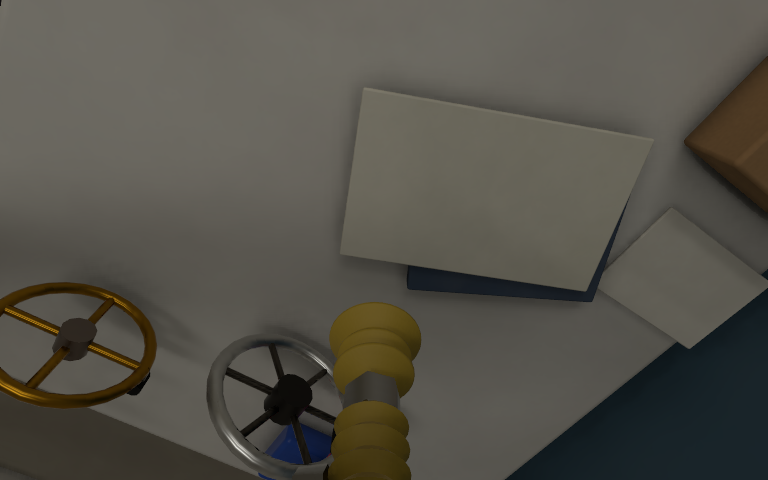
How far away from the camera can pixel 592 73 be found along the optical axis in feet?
1.740

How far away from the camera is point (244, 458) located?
1.637 feet

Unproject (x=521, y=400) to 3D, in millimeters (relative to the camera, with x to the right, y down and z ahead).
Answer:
(238, 278, 777)

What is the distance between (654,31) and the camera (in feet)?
1.670

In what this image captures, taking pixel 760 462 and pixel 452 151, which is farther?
pixel 760 462

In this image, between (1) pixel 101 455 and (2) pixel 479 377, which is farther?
(1) pixel 101 455

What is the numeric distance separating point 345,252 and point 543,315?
1.072 ft

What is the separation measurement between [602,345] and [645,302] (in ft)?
0.321

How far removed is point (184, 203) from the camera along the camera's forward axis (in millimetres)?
611

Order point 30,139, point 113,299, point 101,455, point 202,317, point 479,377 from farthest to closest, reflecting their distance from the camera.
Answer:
1. point 101,455
2. point 479,377
3. point 202,317
4. point 113,299
5. point 30,139

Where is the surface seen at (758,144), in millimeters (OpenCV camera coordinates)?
(391, -100, 468)

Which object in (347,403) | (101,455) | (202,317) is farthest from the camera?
(101,455)

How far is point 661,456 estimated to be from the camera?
27.85 inches

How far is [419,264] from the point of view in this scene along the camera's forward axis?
0.611m

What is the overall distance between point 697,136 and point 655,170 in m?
0.059

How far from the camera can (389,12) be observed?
50.2cm

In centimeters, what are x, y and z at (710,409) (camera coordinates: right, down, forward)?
(49.5, 25.7, 68.1)

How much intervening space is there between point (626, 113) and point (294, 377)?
1.784 feet

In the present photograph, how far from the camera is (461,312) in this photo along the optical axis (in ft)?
2.269

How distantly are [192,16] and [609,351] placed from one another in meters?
0.755

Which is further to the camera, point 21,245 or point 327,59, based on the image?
point 21,245

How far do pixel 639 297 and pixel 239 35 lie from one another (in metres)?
0.652

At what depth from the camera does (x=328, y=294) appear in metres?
0.678
